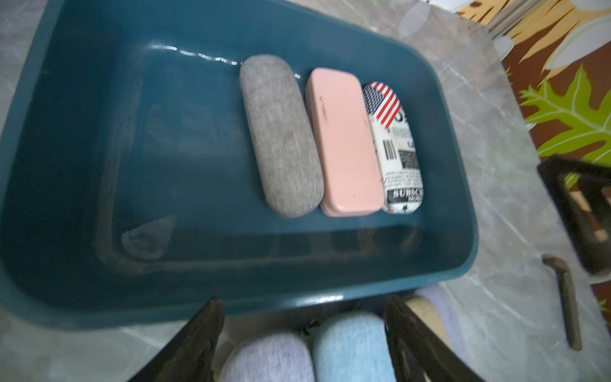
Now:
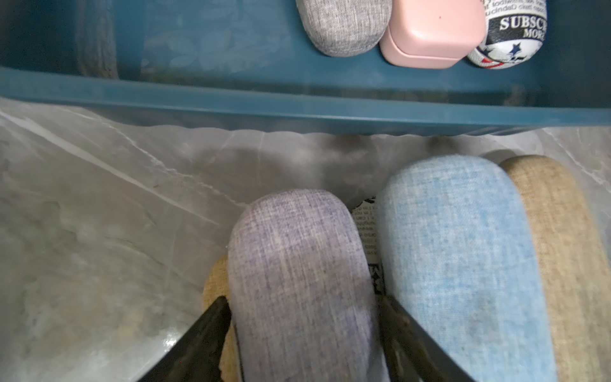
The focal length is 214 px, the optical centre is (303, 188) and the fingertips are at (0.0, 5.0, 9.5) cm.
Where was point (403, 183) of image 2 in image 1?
[330, 339]
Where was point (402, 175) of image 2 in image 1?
[329, 332]
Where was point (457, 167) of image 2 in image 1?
[361, 327]
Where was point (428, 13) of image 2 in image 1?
[346, 193]
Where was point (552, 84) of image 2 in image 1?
[432, 227]
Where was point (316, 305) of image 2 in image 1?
out of view
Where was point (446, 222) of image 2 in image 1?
[354, 370]
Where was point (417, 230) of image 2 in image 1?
[338, 377]
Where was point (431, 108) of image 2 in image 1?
[351, 289]
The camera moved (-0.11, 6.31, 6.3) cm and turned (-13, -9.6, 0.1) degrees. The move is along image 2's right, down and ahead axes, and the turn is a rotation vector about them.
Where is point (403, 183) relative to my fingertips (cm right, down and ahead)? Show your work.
Match in image 1: (330, 339)
Lens distortion: small, but non-square pixels can throw off triangulation
Depth by eye ≈ 9.3 cm
Right of the camera = (x − centre x) × depth / focal length = (403 − 303) × 9.3 / 214 = 4.3 cm
Down from the camera = (y − centre y) × depth / focal length = (183 − 188) × 9.3 / 214 = -0.2 cm
Offset = (right, down, depth) − fingertips = (4.3, -0.2, 9.3) − (0.0, 5.0, 9.5) = (4.3, -5.2, -0.2) cm
Is that point where the fingertips would close? no
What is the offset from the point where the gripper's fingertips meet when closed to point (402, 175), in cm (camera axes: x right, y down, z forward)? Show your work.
Match in image 1: (329, 332)
Lens distortion: small, but non-square pixels can throw off triangulation
Depth by eye ≈ 9.5 cm
Right of the camera = (x − centre x) × depth / focal length = (402 − 303) × 9.5 / 214 = 4.4 cm
Down from the camera = (y − centre y) × depth / focal length = (175 − 188) × 9.5 / 214 = -0.6 cm
Offset = (right, down, depth) − fingertips = (4.4, -0.6, 9.5) − (0.0, 5.0, 9.5) = (4.4, -5.6, 0.0) cm
Is that point where the fingertips would close? no
